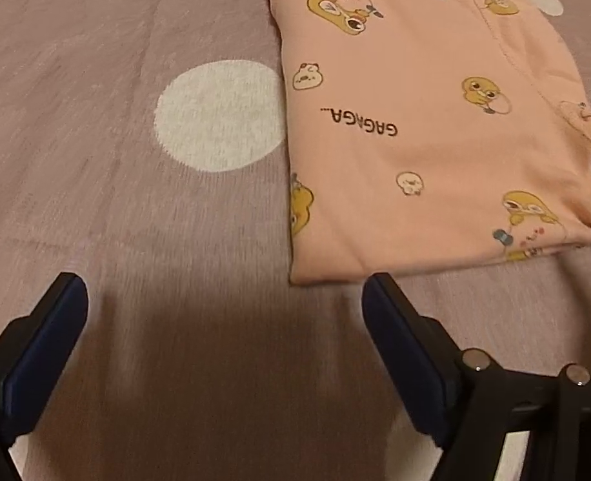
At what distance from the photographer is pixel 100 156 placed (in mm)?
164

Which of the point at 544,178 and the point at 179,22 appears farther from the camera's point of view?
the point at 179,22

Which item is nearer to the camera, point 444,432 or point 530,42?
point 444,432

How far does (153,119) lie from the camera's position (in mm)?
175

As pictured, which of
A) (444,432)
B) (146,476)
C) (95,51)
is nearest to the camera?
(444,432)

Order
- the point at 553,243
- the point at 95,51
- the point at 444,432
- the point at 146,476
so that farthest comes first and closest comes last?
the point at 95,51 > the point at 553,243 > the point at 146,476 > the point at 444,432

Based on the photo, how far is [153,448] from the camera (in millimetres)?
120

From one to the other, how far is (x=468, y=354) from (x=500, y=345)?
0.289ft

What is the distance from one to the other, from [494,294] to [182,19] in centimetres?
22.8

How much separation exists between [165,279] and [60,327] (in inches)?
2.52

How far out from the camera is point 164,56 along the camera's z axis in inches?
7.58

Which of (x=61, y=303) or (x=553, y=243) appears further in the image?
(x=553, y=243)

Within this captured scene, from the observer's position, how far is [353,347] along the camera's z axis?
0.476 feet

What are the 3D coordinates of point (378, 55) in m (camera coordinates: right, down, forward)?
(0.042, -0.086, 0.172)

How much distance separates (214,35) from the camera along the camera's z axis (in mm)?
203

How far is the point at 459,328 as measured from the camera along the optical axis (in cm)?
15.2

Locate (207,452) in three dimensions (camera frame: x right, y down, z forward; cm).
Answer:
(-2.7, 7.6, 12.3)

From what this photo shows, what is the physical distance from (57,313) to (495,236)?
0.524 feet

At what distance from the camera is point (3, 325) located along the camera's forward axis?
0.418ft

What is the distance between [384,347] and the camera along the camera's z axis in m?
0.101

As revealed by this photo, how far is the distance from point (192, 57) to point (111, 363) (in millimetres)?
161

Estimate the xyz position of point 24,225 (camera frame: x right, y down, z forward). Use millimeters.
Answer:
(-119, -2, 146)

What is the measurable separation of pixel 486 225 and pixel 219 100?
139mm
